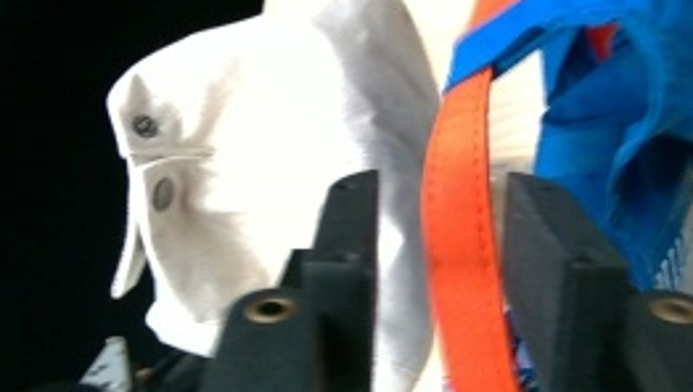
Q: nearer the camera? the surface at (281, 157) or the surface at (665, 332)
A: The surface at (665, 332)
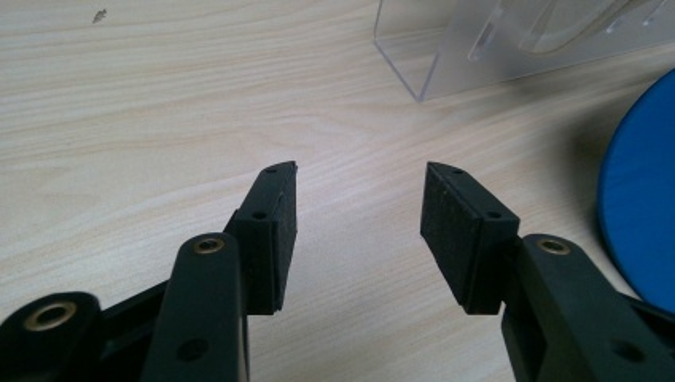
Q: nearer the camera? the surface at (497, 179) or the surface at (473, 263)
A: The surface at (473, 263)
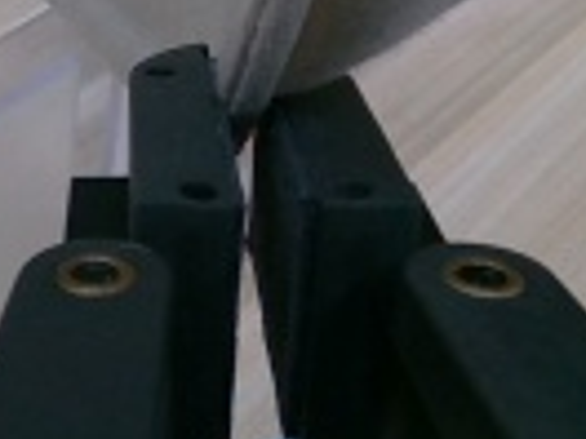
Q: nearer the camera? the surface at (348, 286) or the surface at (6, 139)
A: The surface at (348, 286)
